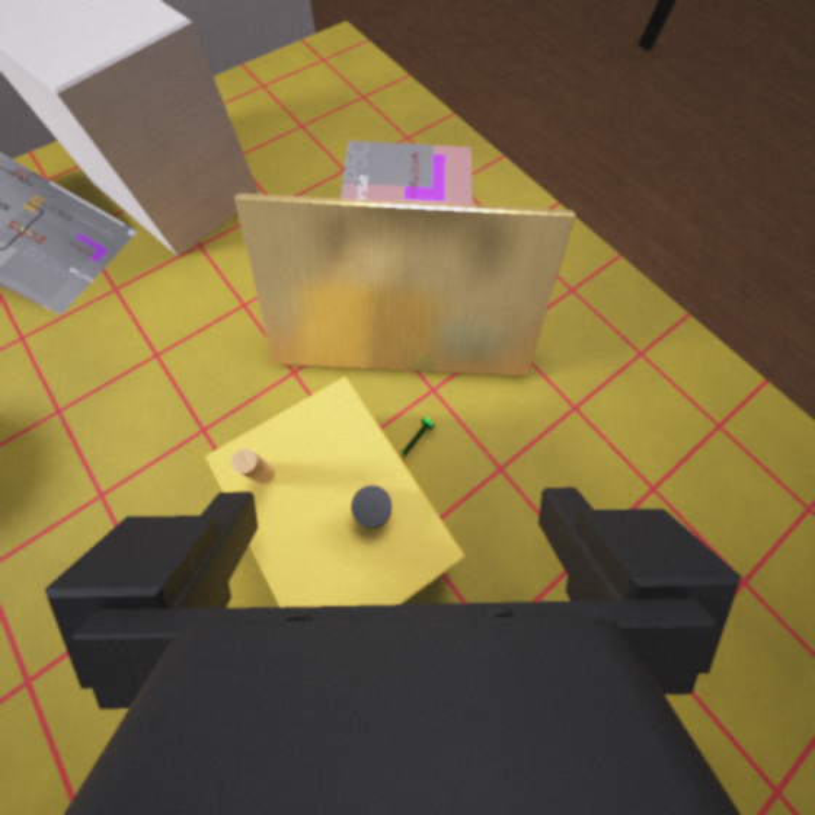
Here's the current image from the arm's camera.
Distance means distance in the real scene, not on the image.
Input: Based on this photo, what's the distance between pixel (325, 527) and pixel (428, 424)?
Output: 0.07 meters
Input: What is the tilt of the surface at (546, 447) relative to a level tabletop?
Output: 0°
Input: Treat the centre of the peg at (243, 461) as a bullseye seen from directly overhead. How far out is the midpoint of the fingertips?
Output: 0.05 meters
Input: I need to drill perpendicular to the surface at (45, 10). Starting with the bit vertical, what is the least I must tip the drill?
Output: 0°
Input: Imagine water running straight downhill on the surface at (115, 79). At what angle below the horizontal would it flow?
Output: 90°
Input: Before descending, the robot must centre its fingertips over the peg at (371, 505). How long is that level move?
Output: 0.01 meters
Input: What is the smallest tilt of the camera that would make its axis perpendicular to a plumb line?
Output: 70°
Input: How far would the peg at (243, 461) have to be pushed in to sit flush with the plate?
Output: 0.02 meters
